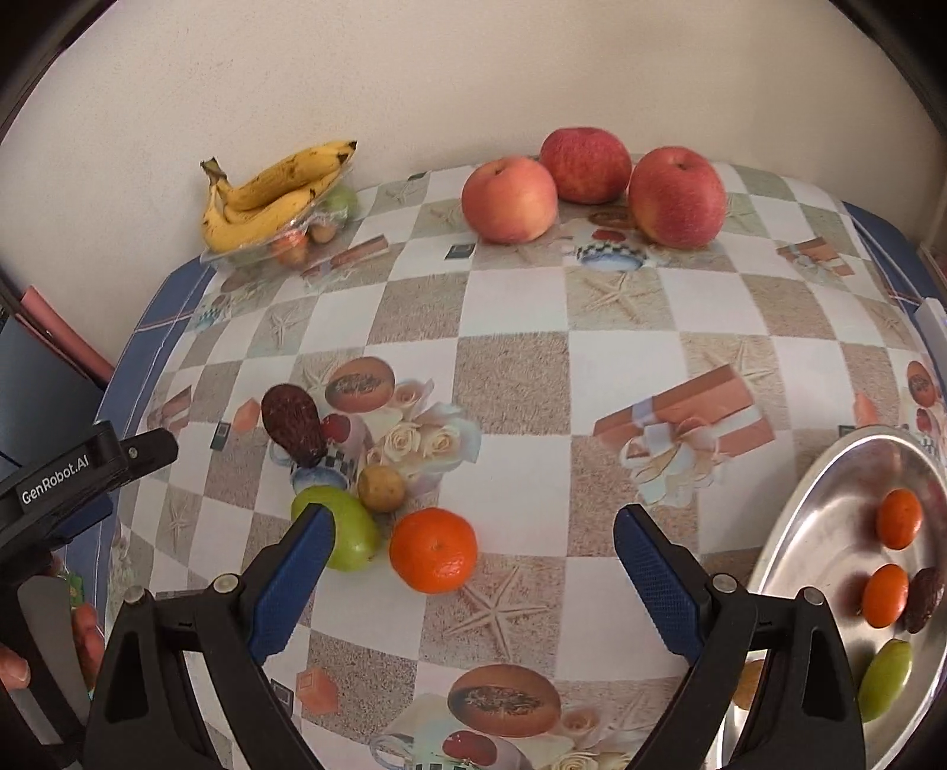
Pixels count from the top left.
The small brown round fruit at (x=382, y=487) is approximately 2.5 cm in width.
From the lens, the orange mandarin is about 14.2 cm away.
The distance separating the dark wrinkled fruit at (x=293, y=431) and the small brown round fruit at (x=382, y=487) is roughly 7.1 cm.
